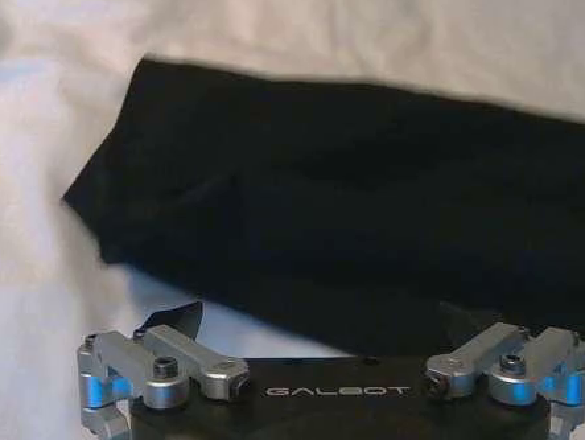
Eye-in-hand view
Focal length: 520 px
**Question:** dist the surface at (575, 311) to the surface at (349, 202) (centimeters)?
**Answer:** 14.1

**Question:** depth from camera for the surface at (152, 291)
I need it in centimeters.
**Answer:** 25.6

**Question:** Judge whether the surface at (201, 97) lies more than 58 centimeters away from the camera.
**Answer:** No.

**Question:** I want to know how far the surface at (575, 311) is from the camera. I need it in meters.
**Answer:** 0.289

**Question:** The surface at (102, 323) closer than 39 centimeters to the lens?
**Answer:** Yes.

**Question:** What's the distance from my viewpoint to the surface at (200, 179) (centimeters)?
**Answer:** 26.2

